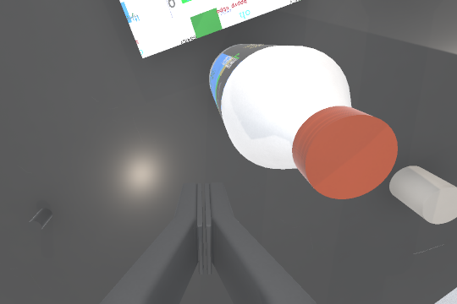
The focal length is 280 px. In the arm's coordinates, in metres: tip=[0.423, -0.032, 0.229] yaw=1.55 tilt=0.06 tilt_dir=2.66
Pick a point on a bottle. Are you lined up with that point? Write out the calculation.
Bottle: at (284, 102)
Spot straight below the gripper: (196, 105)
Gap right in the image ~ 0.035 m
Gap up in the image ~ 0.039 m
Image right, in the arm's axes = (cos(yaw), sin(yaw)) = (cos(1.55), sin(1.55)) = (0.021, 1.000)
Image up, in the arm's axes = (-sin(yaw), cos(yaw)) = (-1.000, 0.021)
Move = gap right * image right + gap up * image up = 0.035 * (0.021, 1.000) + 0.039 * (-1.000, 0.021) = (-0.038, 0.036) m
Goal = tip + move = (0.423, -0.032) + (-0.038, 0.036) = (0.385, 0.004) m
Distance to move = sqrt((-0.038)**2 + 0.036**2) = 0.052 m
Lined up (within 0.02 m)? 0.052 >= 0.02, so no
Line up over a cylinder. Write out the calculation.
Cylinder: at (427, 194)
Spot straight below the gripper: (196, 105)
Gap right in the image ~ 0.237 m
Gap up in the image ~ -0.091 m
Image right, in the arm's axes = (cos(yaw), sin(yaw)) = (cos(1.55), sin(1.55)) = (0.021, 1.000)
Image up, in the arm's axes = (-sin(yaw), cos(yaw)) = (-1.000, 0.021)
Move = gap right * image right + gap up * image up = 0.237 * (0.021, 1.000) + (-0.091) * (-1.000, 0.021) = (0.096, 0.235) m
Goal = tip + move = (0.423, -0.032) + (0.096, 0.235) = (0.519, 0.203) m
Distance to move = sqrt(0.096**2 + 0.235**2) = 0.254 m
Already lined up (within 0.02 m)? 0.254 >= 0.02, so no
